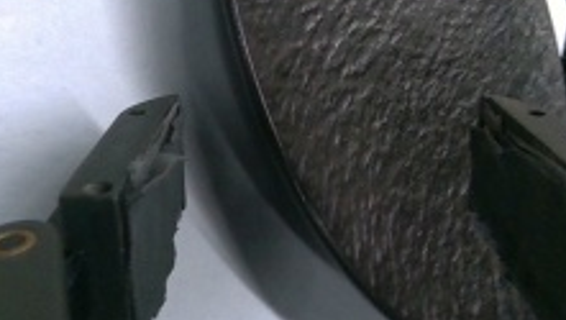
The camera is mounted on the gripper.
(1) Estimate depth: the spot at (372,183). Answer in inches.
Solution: Close to 6.1 in.
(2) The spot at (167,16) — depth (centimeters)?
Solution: Looks like 12.3 cm.
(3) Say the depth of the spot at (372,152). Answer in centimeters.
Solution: 15.9 cm, roughly.
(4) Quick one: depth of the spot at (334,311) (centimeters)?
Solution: Its depth is about 15.4 cm.
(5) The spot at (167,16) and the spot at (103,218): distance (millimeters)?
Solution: It's about 69 mm.
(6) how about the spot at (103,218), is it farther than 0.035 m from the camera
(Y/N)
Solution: Y
